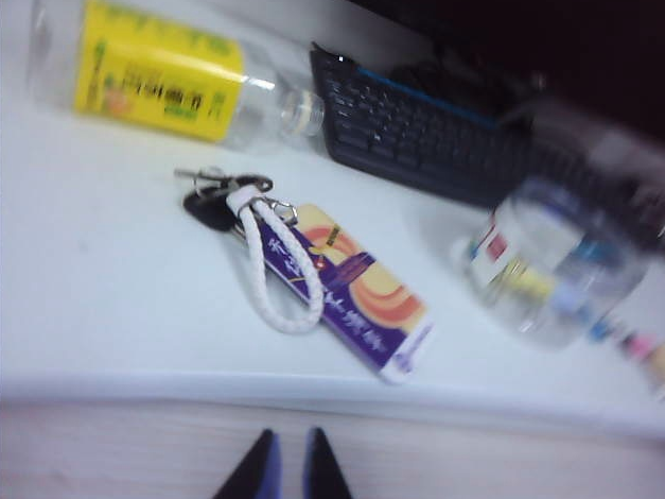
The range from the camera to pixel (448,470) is two hundred eighty-nine millimetres.
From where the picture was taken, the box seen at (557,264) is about two hundred ninety-seven millimetres away.
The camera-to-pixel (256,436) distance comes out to two hundred forty-six millimetres.
